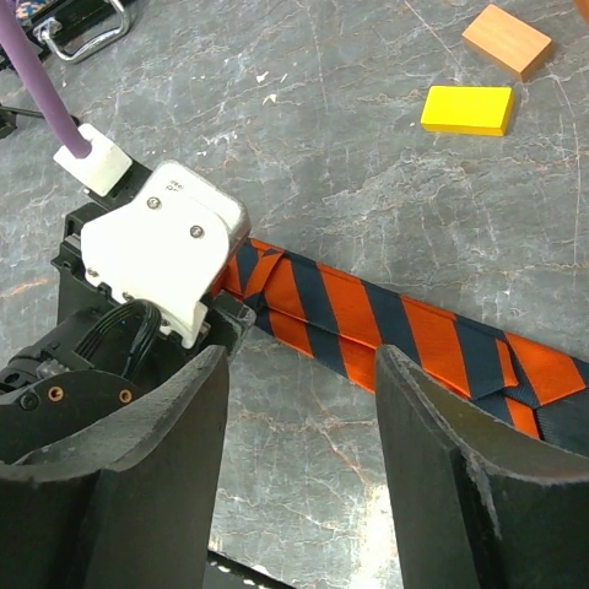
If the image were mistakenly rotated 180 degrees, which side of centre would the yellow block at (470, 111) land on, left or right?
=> left
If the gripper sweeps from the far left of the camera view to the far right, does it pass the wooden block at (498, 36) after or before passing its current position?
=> after
